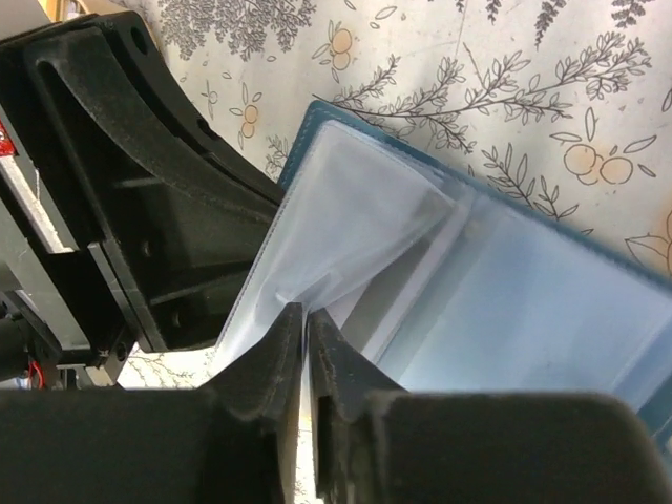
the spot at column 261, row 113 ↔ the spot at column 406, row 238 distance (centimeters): 11.3
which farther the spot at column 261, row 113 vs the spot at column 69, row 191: spot at column 261, row 113
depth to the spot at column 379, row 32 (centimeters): 18.1
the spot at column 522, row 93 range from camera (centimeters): 15.4
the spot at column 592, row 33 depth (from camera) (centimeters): 14.0
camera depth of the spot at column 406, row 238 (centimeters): 15.3
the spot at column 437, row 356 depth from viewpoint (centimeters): 17.2
